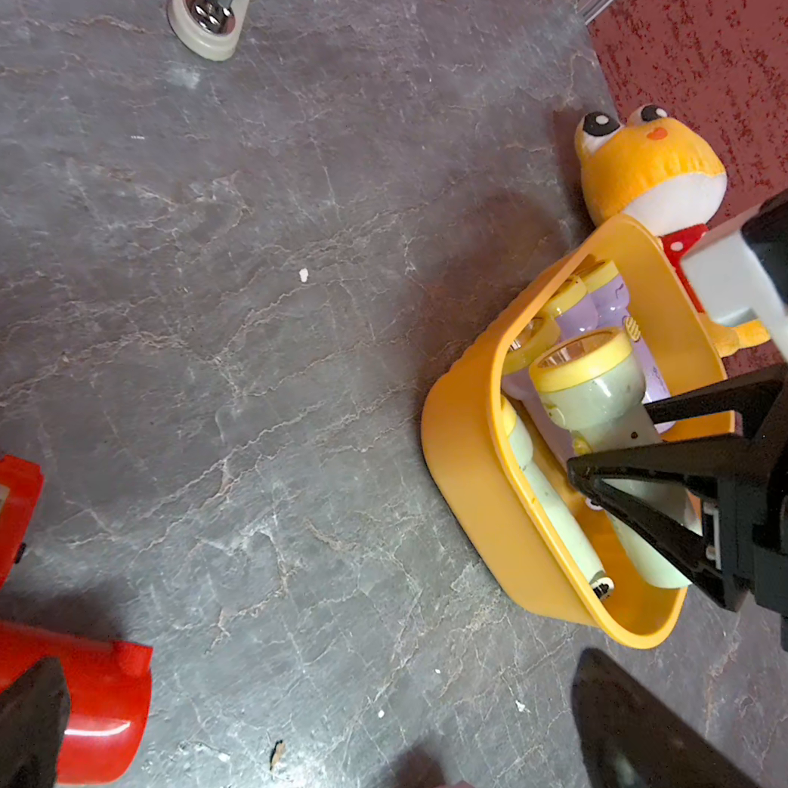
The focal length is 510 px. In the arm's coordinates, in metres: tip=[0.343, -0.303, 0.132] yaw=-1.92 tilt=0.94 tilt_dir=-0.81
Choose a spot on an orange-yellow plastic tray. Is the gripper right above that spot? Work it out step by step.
Orange-yellow plastic tray: pixel (464, 439)
Going straight down, the gripper lands at: (153, 630)
Error right in the picture ≈ 0.128 m
Error up in the picture ≈ 0.076 m
Picture right, in the arm's axes = (cos(yaw), sin(yaw)) = (cos(-1.92), sin(-1.92)) = (-0.342, -0.940)
Picture up, in the arm's axes = (-sin(yaw), cos(yaw)) = (0.940, -0.342)
Move = error right * picture right + error up * picture up = 0.128 * (-0.342, -0.940) + 0.076 * (0.940, -0.342) = (0.028, -0.146) m
New position = tip + move = (0.343, -0.303) + (0.028, -0.146) = (0.371, -0.449) m
Distance to move = sqrt(0.028^2 + (-0.146)^2) = 0.149 m
Lined up (within 0.02 m)? 0.149 >= 0.02, so no
